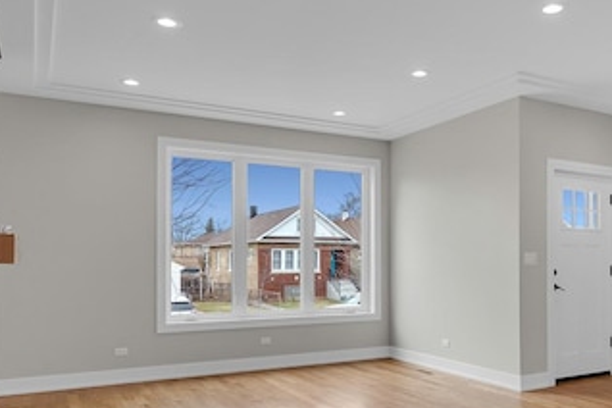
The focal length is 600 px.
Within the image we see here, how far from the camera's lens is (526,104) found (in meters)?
5.44

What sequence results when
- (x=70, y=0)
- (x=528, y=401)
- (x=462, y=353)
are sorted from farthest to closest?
1. (x=462, y=353)
2. (x=528, y=401)
3. (x=70, y=0)

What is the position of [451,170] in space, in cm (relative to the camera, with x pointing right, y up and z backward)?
(156, 35, -627)

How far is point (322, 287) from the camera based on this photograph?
7134 mm

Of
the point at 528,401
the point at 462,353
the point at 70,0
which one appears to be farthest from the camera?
the point at 462,353

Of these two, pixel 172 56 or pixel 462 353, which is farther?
pixel 462 353

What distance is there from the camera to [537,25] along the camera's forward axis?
3.99 meters

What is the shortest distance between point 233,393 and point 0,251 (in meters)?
2.75

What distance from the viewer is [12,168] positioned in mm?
5877

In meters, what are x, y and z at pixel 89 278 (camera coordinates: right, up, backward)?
(-2.03, -0.74, -6.03)

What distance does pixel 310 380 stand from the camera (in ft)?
19.5

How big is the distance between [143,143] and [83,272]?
4.58 feet

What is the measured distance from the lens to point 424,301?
6.58 m

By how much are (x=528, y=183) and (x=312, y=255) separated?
9.00ft

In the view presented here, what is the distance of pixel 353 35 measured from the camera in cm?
430

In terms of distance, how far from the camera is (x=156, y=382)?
19.9 ft

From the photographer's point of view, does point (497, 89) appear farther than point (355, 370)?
No

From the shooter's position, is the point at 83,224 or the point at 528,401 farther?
the point at 83,224

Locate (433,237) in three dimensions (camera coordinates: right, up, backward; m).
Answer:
(1.43, -0.38, -6.50)

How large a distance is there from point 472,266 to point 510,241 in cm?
61

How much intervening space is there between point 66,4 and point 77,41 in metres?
0.62

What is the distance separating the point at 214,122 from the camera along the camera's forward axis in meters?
6.69

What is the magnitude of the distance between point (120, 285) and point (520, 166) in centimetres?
402
